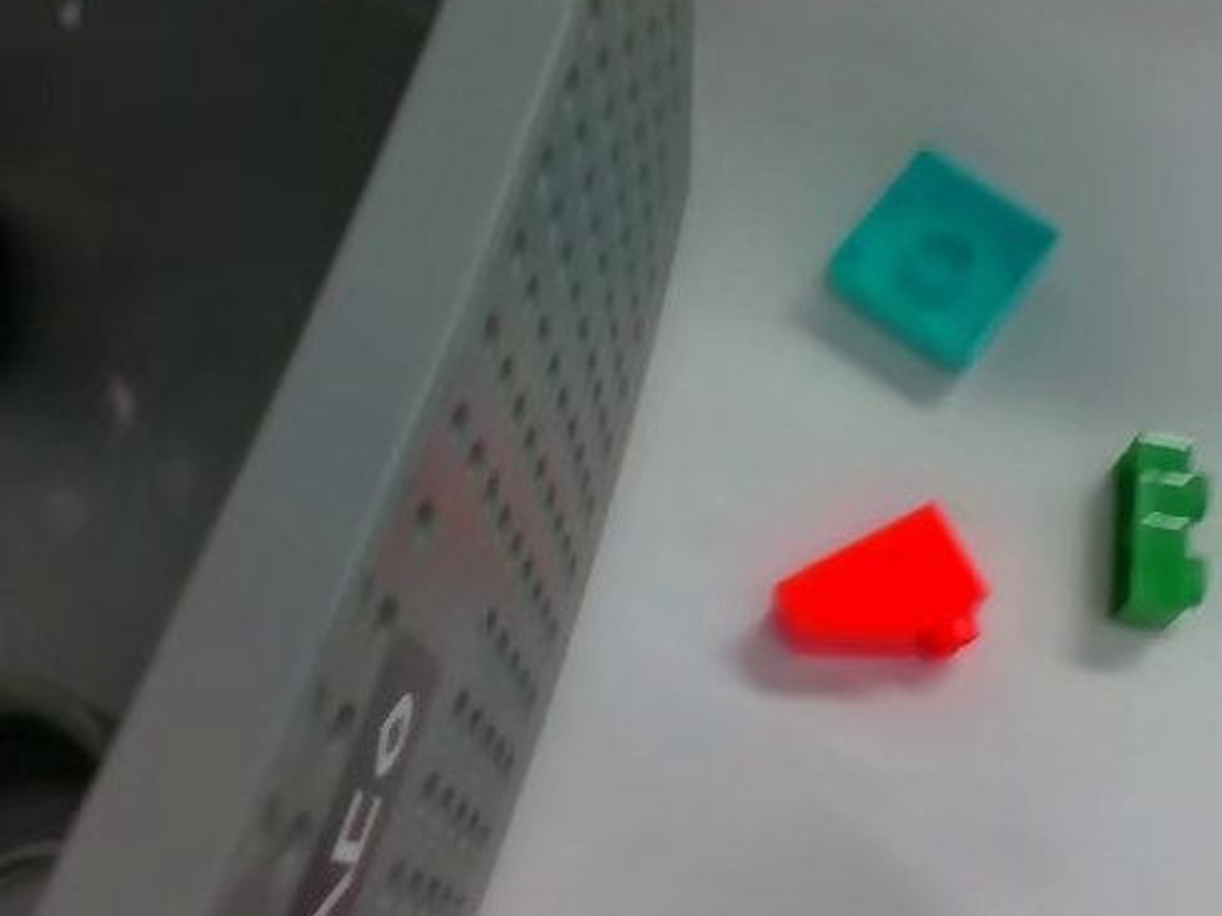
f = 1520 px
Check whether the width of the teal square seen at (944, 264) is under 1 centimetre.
no

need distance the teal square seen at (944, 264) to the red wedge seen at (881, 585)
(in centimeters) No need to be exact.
About 7 centimetres apart.

